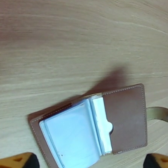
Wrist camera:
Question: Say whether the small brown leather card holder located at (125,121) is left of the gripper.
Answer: no

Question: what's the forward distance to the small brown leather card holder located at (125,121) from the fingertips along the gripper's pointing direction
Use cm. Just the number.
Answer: 10.7

